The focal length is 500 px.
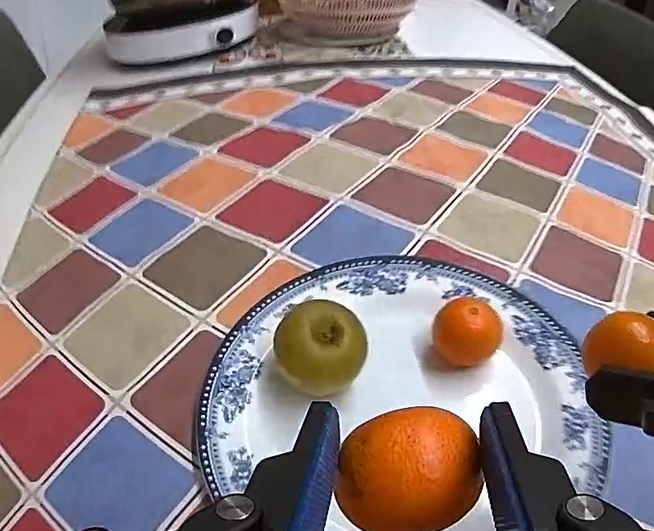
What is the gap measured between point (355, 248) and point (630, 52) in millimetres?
648

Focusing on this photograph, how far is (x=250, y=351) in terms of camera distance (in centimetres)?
26.9

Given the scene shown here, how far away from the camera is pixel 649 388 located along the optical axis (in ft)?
0.365

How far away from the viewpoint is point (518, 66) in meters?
0.656

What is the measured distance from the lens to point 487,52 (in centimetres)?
69.3

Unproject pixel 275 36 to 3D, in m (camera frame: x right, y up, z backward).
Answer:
(-0.092, 0.363, -0.730)

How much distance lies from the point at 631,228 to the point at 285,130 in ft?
1.113

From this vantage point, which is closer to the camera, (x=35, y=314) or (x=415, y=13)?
(x=35, y=314)

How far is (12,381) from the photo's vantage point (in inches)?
10.47

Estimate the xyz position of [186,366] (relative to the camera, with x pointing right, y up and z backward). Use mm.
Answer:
(-83, -57, -276)

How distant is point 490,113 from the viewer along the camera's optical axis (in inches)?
20.42

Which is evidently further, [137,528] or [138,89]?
[138,89]

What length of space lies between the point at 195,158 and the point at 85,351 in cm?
22.3

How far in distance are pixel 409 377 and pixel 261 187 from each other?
0.214m

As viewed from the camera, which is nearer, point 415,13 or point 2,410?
point 2,410

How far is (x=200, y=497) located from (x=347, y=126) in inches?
14.84

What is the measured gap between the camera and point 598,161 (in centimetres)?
45.3

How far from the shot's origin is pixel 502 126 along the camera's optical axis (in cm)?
49.4

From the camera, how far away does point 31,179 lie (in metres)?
0.439

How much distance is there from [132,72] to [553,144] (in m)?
0.566

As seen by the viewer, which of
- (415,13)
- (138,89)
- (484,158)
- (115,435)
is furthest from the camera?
(415,13)

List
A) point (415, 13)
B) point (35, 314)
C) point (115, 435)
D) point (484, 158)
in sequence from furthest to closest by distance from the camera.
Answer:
point (415, 13) → point (484, 158) → point (35, 314) → point (115, 435)

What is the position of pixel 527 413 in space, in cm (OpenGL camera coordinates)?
(10.6, -8.0, -24.2)
